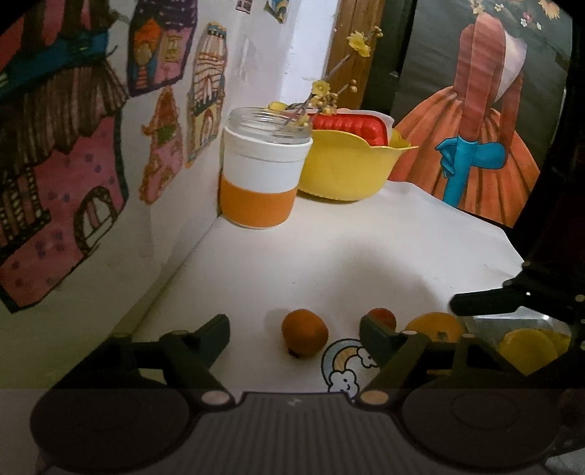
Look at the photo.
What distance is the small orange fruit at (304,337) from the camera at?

15.1 centimetres.

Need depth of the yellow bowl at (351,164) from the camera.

28.4 centimetres.

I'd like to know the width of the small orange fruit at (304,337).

2.7 centimetres.

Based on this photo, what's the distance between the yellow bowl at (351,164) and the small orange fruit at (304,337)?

20.5 centimetres.

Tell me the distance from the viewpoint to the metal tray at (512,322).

21.6 centimetres.

